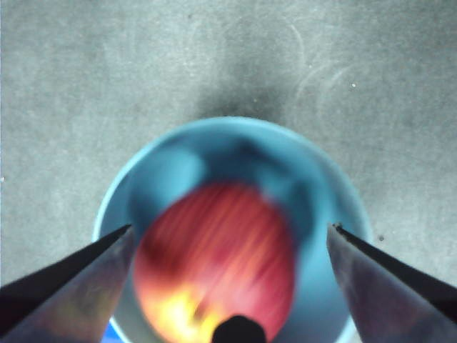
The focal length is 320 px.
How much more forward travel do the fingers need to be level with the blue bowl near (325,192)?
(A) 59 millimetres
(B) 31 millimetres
B
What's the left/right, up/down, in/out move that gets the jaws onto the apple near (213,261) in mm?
left by 8 millimetres / down by 10 millimetres / back by 6 millimetres
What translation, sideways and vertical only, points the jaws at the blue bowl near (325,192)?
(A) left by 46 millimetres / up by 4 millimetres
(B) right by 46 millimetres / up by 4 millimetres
B
